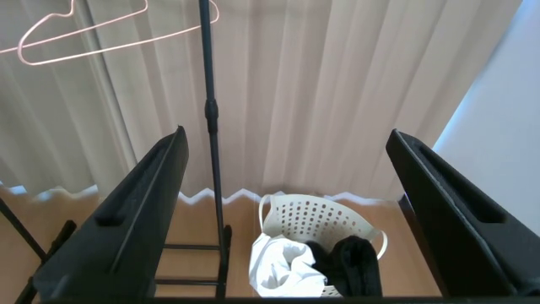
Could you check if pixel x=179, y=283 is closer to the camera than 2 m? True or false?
True.
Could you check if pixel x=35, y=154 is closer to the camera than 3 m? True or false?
True.
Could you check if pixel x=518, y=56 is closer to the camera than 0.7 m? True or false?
False.
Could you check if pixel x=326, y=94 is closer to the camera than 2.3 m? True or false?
True.
